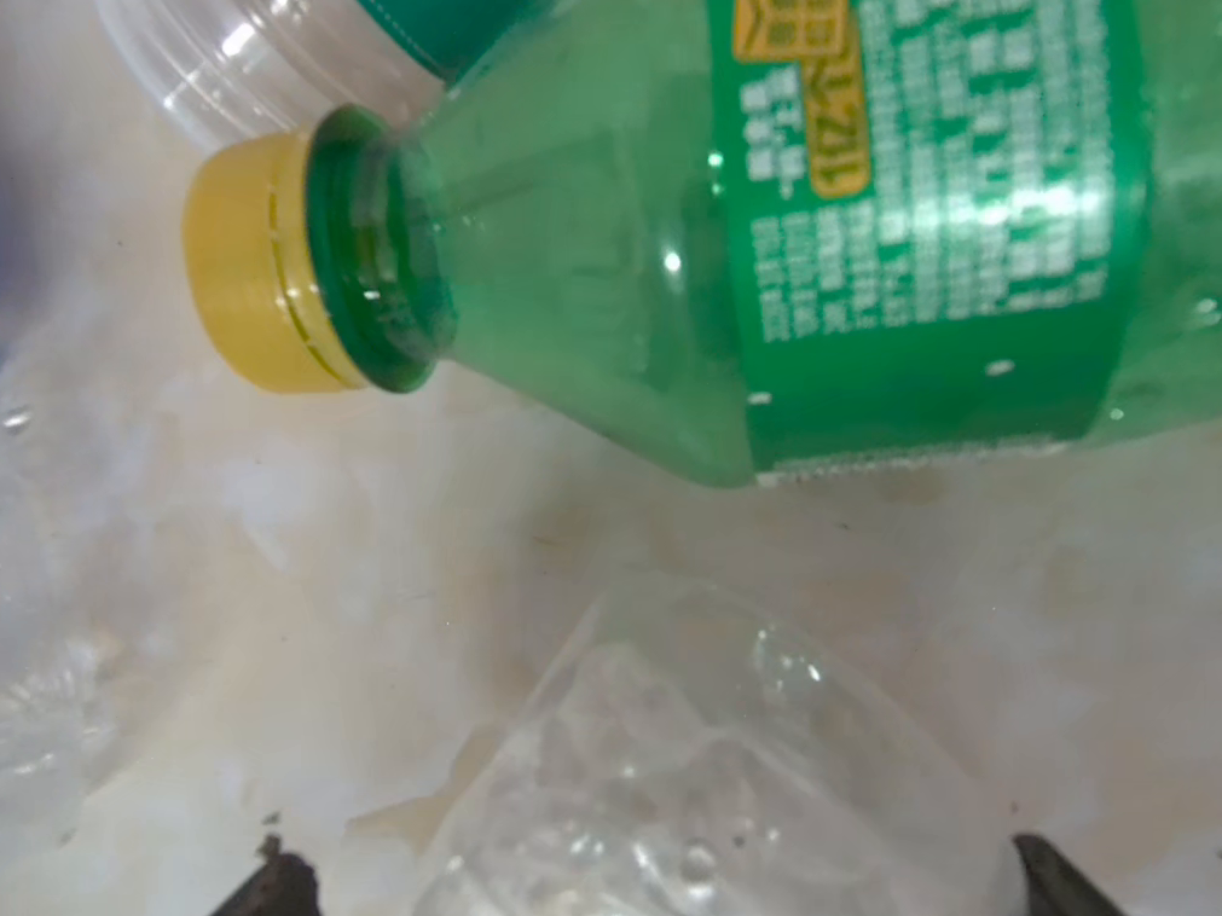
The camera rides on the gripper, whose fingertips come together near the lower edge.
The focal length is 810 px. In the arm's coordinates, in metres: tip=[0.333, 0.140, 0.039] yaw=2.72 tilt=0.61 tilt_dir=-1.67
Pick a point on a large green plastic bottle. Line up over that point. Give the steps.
Large green plastic bottle: pixel (1102, 114)
Where the gripper would land: (686, 804)
Error right in the image ≈ 0.042 m
Error up in the image ≈ 0.068 m
Image right, in the arm's axes = (cos(yaw), sin(yaw)) = (cos(2.72), sin(2.72)) = (-0.912, 0.409)
Image up, in the arm's axes = (-sin(yaw), cos(yaw)) = (-0.409, -0.912)
Move = error right × image right + error up × image up = 0.042 × (-0.912, 0.409) + 0.068 × (-0.409, -0.912) = (-0.066, -0.045) m
Goal = tip + move = (0.333, 0.140) + (-0.066, -0.045) = (0.267, 0.095) m
Length of the move = √((-0.066)² + (-0.045)²) = 0.080 m
Lined up to begin with (within 0.02 m)? 0.080 ≥ 0.02, so no
